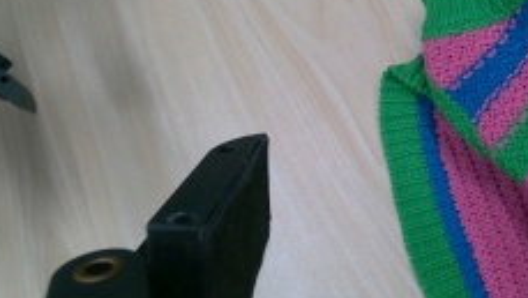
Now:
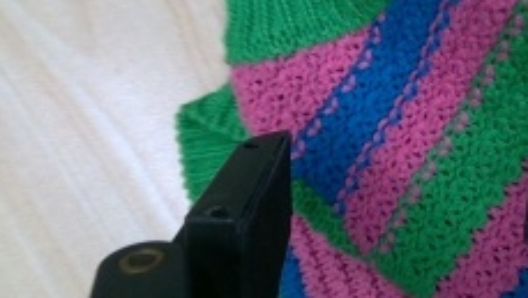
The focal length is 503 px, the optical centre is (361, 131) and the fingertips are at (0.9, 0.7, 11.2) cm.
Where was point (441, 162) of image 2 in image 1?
out of view
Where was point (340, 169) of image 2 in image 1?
[479, 99]
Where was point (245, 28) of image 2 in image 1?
[435, 19]
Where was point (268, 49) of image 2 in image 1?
[446, 30]
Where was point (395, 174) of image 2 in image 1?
[513, 104]
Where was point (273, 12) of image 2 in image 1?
[452, 11]
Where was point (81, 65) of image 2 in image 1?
[316, 45]
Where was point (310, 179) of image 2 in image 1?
[461, 101]
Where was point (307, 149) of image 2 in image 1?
[462, 85]
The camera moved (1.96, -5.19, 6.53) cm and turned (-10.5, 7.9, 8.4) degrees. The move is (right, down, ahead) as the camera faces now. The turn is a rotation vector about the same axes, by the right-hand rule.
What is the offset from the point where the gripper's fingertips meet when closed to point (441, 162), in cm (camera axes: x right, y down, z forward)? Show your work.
Same point in image 1: out of view, so can't triangulate
Depth by eye ≈ 9.8 cm
Right of the camera = (x - centre x) · depth / focal length = (441 - 361) · 9.8 / 503 = 1.6 cm
Down from the camera = (y - centre y) · depth / focal length = (162 - 131) · 9.8 / 503 = 0.6 cm
Offset = (right, down, depth) - fingertips = (1.6, 0.6, 9.8) - (0.9, 0.7, 11.2) = (0.7, -0.1, -1.4) cm
Between the fingers? yes
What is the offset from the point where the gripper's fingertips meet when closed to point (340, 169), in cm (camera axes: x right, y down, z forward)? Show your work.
Same point in image 1: (479, 99)
Lens distortion: small
Corrected for the turn = (479, 99) rotated by (10.5, -7.9, -8.4) degrees = (398, -6)
Shift in y = -6 - 169 = -175 px
Pixels from centre = -6 - 131 = -137 px
Depth = (focal length · move down - pixels from centre · move ahead) / shift = (503 · (-5.19) - (-137) · 6.53) / (-175) = (-2610.57 - (-894.61)) / (-175) = -1715.96 / (-175) = 9.8 cm
Right of the camera = (x - centre x) · depth / focal length = (340 - 361) · 9.8 / 503 = -0.4 cm
Down from the camera = (y - centre y) · depth / focal length = (169 - 131) · 9.8 / 503 = 0.7 cm
Offset = (right, down, depth) - fingertips = (-0.4, 0.7, 9.8) - (0.9, 0.7, 11.2) = (-1.3, 0.0, -1.4) cm
Between the fingers? yes
